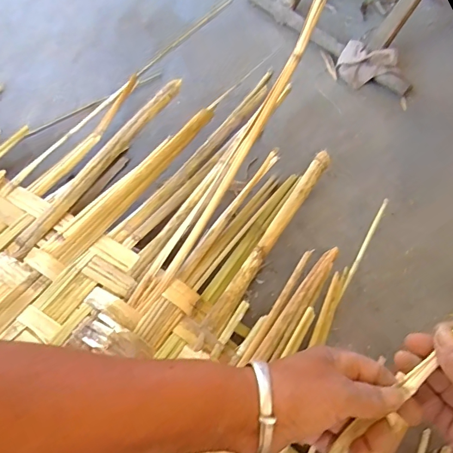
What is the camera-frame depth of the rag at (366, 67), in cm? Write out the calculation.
Edge pixels: (336, 64), (396, 64)
Physical size across the line of sight: about 8.8 cm
Apparent size = 396 - 336 = 60 px
Focal length: about 430 px
Depth = focal length * physical size / apparent size = 430 * 8.8 / 60 = 63.1 cm
